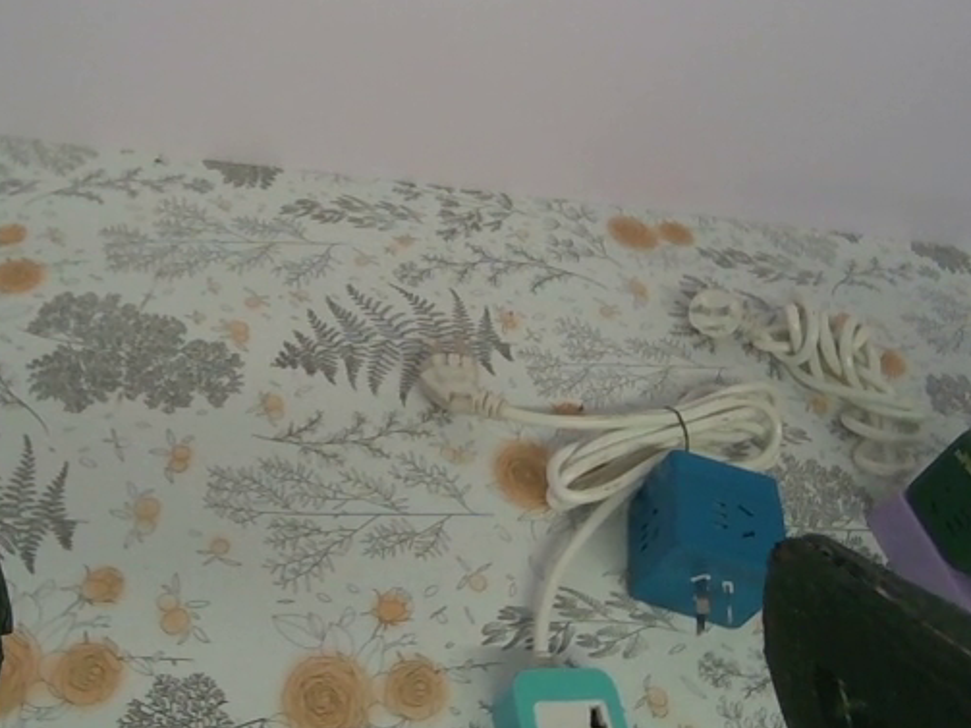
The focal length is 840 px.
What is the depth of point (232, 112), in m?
0.605
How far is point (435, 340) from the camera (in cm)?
54.1
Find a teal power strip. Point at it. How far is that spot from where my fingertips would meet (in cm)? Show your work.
Where the fingertips would meet: pixel (380, 585), depth ≈ 9.5 cm
Teal power strip: pixel (556, 711), depth ≈ 35.6 cm
Forward = object depth - fingertip depth = 35.6 - 9.5 = 26.1 cm
Right of the fingertips ≈ 8.1 cm
Down from the fingertips ≈ 14.9 cm
Total distance = √(forward² + right² + down²) = √(26.1² + 8.1² + 14.9²) = 31.1 cm
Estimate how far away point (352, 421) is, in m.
0.483
